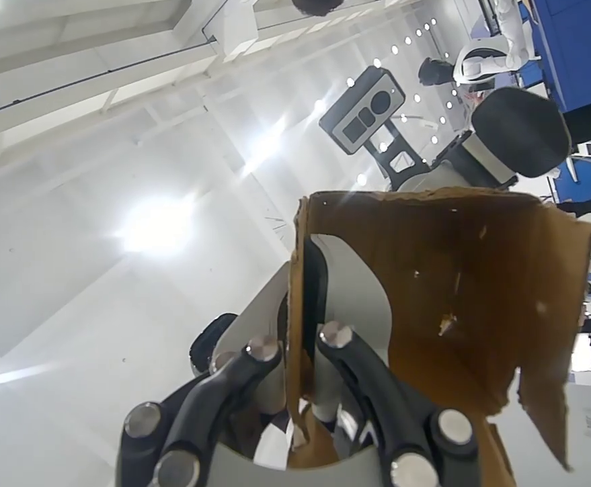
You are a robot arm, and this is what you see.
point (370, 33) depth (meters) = 6.71
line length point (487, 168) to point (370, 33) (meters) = 7.95
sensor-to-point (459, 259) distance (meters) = 0.17
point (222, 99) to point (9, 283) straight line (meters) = 3.72
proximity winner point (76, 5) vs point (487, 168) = point (487, 168)
